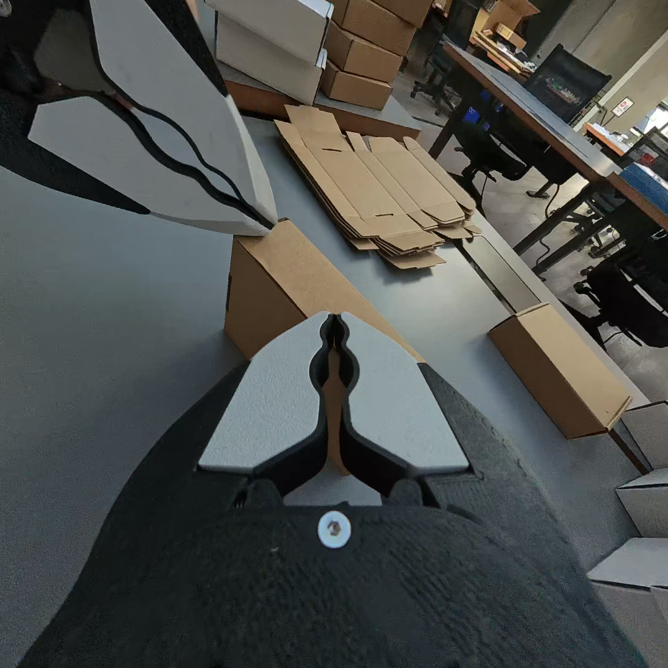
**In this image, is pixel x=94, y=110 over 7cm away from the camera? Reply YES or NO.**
YES

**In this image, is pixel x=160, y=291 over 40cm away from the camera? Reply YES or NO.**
NO

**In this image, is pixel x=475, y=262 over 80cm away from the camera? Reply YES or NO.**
NO

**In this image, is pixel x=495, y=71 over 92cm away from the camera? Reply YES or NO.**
YES

